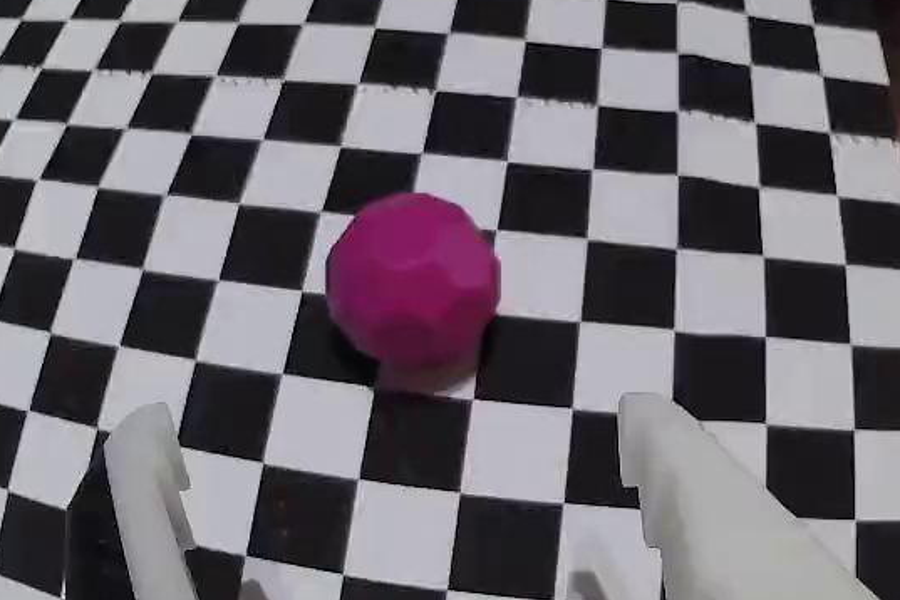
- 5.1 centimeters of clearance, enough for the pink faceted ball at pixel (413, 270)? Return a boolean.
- True
